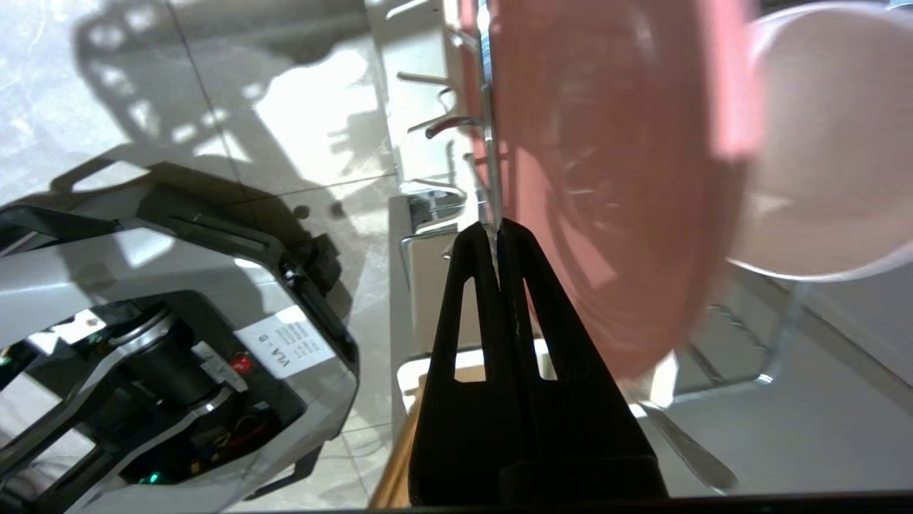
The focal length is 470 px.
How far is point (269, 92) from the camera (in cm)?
70.8
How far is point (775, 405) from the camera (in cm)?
29.9
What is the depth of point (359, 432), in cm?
110.6
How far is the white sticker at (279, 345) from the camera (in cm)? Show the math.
Actual span ≈ 9.6 cm
Opposite edges: (256, 356), (317, 329)
Span in pixels = √((317 - 256)² + (356 - 329)²) = 67 px
Distance = focal length · actual span / span in pixels = 470 · 9.6 / 67 = 67.3 cm
